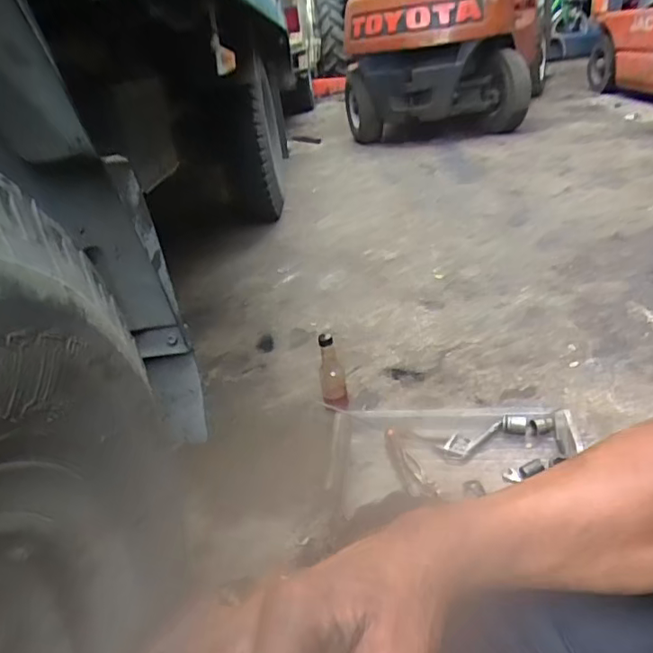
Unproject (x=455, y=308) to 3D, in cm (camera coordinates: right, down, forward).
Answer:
(35.3, -4.8, 149.7)

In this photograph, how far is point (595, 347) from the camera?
4.186ft

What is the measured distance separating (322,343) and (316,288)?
25.01 inches

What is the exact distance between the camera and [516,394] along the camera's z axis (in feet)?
3.809

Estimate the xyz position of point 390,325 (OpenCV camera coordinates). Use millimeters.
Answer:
(172, -4, 1466)

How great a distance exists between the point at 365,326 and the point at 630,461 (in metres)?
1.153

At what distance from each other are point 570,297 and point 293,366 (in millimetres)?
770

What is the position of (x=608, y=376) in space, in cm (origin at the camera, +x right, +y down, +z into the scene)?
(60.8, 10.8, 118.1)

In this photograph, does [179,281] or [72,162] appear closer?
[72,162]

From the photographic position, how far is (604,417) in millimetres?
1064

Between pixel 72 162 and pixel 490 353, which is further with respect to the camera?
pixel 490 353

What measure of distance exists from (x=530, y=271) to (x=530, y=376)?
1.726ft

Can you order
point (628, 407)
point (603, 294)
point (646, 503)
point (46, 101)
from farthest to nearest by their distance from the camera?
point (603, 294), point (628, 407), point (46, 101), point (646, 503)

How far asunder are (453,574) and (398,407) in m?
0.889

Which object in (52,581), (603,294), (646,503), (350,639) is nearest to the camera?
(350,639)

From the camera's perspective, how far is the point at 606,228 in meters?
1.788

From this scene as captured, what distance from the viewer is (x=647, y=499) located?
310mm

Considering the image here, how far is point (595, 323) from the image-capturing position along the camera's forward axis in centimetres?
136.2

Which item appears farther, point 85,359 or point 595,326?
point 595,326

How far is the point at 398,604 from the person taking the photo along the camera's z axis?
0.797 feet

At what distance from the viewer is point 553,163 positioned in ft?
8.073

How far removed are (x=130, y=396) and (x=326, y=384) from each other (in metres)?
0.757

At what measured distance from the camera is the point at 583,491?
1.025 feet
